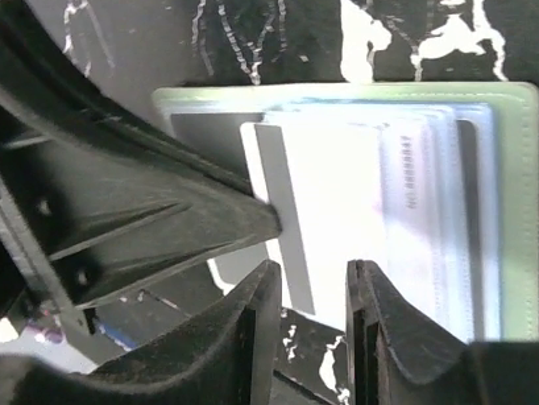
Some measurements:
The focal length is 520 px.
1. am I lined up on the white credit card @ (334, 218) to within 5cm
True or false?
true
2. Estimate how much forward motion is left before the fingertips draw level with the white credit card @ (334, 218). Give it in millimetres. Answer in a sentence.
Counting only the direction the gripper points, the white credit card @ (334, 218) is ahead of the jaw tips by 34mm.
